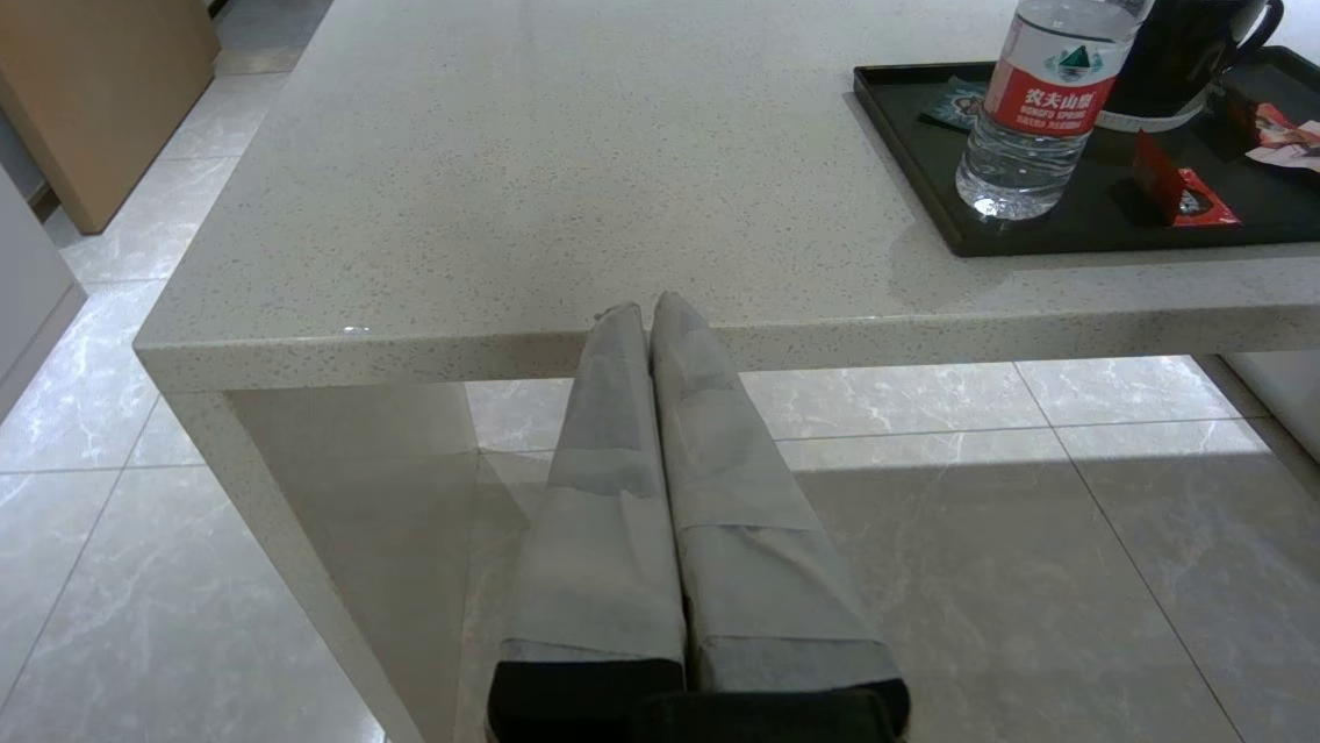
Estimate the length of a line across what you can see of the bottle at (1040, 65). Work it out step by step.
True size ≈ 6.2 cm
Edges: (1001, 51), (1109, 92)
Apparent size = √((1109 - 1001)² + (92 - 51)²) = 116 px
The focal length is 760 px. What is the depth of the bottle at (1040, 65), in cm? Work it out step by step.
Distance = focal length × true size / apparent size = 760 × 6.2 / 116 = 40.6 cm
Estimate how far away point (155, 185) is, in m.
2.192
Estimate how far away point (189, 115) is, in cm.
260.6
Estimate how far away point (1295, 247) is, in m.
0.463
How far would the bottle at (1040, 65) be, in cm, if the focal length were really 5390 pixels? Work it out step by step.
Distance = focal length × true size / apparent size = 5390 × 6.2 / 116 = 288.1 cm
